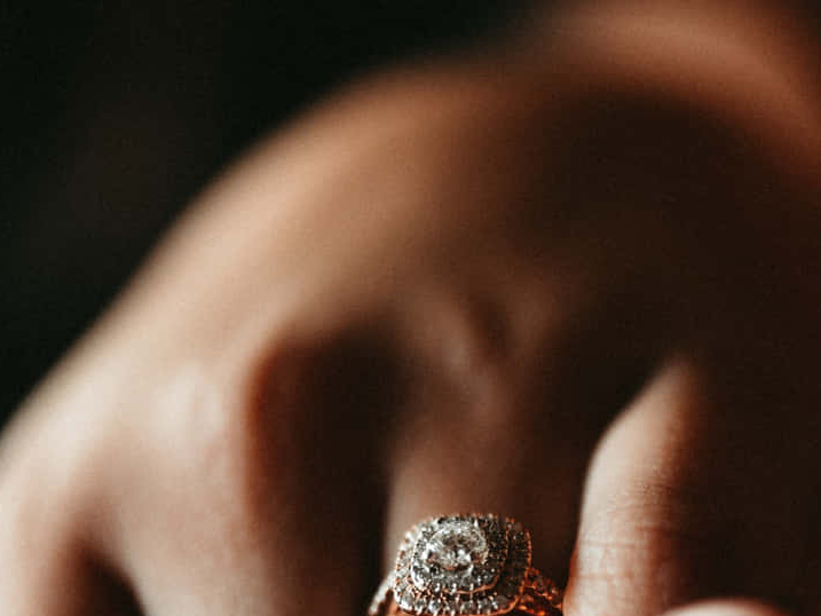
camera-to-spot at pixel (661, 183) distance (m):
0.222
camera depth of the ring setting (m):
0.180
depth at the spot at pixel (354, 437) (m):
0.198
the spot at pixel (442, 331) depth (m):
0.204
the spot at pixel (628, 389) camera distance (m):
0.199
